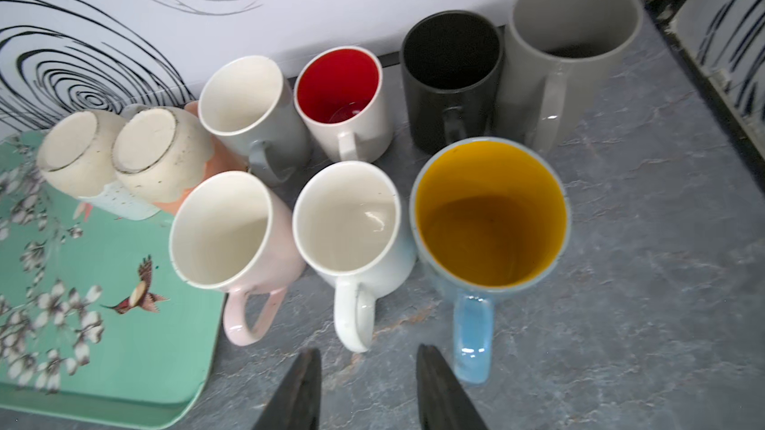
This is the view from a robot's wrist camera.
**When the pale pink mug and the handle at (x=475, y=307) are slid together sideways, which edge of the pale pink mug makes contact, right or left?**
right

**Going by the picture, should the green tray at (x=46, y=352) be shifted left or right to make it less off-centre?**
right

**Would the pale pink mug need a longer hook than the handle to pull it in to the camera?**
yes

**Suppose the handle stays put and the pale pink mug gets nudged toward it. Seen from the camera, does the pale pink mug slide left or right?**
right

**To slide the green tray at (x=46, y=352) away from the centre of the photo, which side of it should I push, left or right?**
right

